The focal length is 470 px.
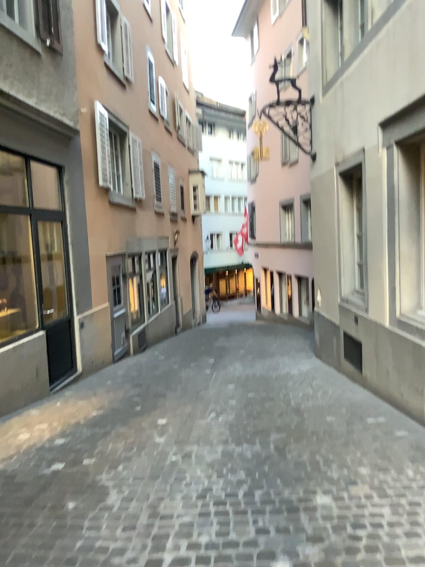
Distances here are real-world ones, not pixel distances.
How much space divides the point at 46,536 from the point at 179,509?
2.47ft

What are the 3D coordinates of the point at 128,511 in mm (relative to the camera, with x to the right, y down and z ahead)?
(-499, 1406, 2822)

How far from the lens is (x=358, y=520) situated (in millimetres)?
2590

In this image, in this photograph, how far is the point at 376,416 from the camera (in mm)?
4082

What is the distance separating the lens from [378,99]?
4676 millimetres

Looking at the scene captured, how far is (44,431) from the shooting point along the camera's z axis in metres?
4.22

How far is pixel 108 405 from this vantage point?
15.8 feet

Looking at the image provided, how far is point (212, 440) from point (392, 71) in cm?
372

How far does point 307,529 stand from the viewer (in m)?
2.51

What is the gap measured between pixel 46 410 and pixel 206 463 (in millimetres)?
2037

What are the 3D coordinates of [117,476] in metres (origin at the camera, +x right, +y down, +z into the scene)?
(-0.67, 1.41, 3.33)

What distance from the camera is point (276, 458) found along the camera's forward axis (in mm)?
3480

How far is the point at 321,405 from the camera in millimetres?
4496

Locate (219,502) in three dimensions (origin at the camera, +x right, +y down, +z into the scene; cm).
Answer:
(5, 136, 285)

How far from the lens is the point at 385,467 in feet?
10.6
